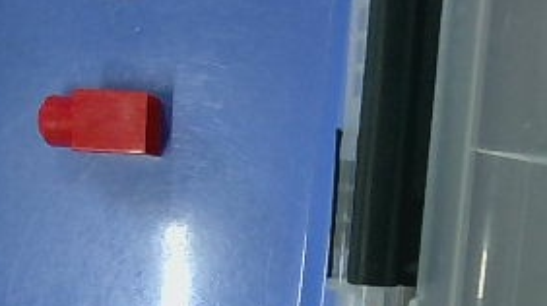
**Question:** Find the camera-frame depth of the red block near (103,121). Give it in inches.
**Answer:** 18 in

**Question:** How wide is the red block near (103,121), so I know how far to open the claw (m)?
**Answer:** 0.03 m

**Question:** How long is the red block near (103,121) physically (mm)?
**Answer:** 63 mm

